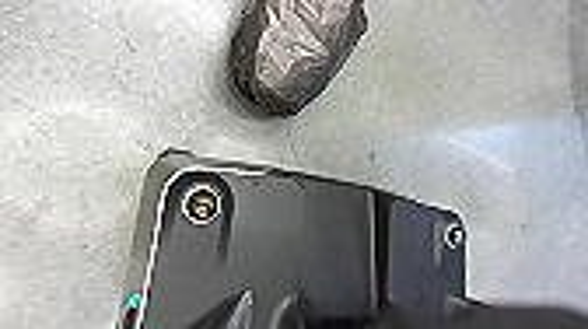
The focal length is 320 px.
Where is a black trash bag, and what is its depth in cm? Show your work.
Pixel: (295, 36)
Edges: (232, 57), (344, 57)
Size in pixels = 344 - 232 = 112 px
Real size: about 23.0 cm
Distance from the camera = focal length * real size / size in pixels = 320 * 23.0 / 112 = 65.7 cm
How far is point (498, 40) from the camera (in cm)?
125.6
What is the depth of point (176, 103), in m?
0.71
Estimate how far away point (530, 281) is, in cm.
139.6
